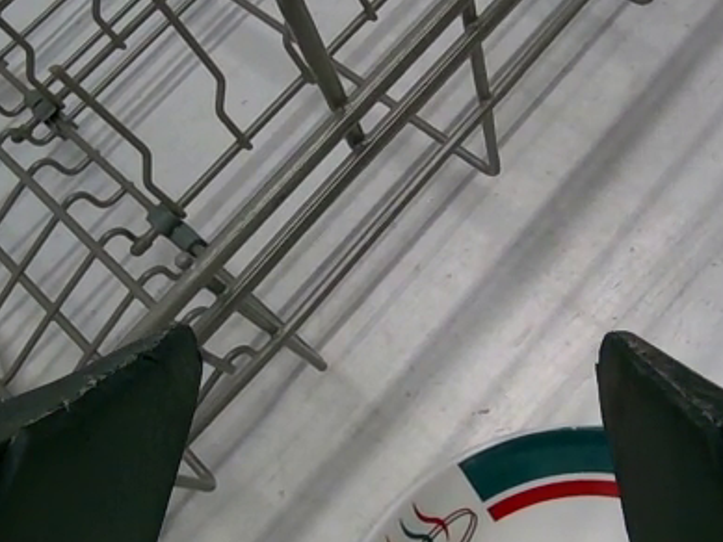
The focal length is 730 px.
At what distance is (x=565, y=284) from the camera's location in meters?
0.319

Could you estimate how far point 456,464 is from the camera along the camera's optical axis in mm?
280

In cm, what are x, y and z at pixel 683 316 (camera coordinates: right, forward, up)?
(13.7, 30.0, -1.9)

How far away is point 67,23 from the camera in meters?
0.438

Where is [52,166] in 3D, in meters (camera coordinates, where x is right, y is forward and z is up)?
(-0.159, 0.391, 0.055)

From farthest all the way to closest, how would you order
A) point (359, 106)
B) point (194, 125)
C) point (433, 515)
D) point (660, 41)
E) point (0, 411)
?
point (194, 125) → point (660, 41) → point (433, 515) → point (359, 106) → point (0, 411)

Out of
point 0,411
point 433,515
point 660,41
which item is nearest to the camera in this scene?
point 0,411

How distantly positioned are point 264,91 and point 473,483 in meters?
0.230

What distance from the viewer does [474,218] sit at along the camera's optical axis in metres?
0.342

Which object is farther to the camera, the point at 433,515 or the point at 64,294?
the point at 64,294

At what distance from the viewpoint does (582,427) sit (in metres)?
0.276

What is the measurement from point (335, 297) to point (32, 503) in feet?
0.838

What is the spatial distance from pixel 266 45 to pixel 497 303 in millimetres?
194

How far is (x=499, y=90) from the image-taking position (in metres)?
0.254

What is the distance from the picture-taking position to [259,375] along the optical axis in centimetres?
34.3

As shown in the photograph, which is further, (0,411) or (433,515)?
(433,515)

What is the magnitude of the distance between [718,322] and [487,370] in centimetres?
9.9

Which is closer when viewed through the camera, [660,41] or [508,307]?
[508,307]

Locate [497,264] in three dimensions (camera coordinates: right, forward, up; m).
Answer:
(0.062, 0.331, 0.003)

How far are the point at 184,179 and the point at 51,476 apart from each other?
0.306m

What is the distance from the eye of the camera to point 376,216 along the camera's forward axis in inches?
13.90

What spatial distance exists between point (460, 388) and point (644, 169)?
0.132m

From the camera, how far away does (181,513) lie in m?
0.330
